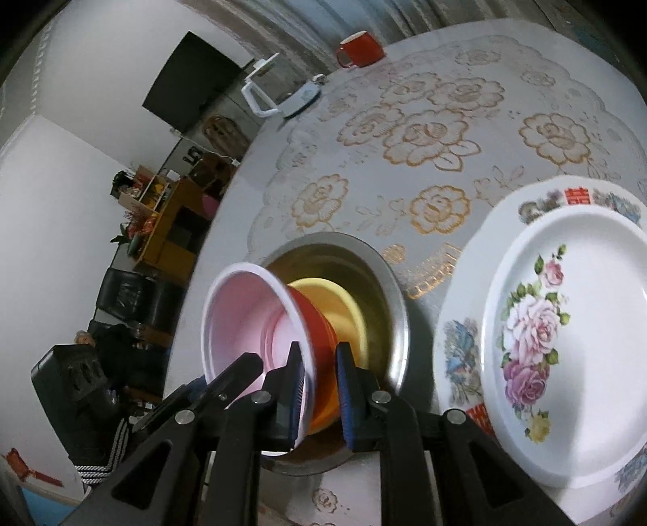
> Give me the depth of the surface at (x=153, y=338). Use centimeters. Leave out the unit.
203.6
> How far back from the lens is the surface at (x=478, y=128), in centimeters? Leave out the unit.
18.6
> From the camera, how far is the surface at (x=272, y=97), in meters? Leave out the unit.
0.493
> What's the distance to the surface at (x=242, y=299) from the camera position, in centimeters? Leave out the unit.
16.2
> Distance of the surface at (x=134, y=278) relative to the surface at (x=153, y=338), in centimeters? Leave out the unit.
78.7
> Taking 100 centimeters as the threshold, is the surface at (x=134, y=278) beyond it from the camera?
Yes
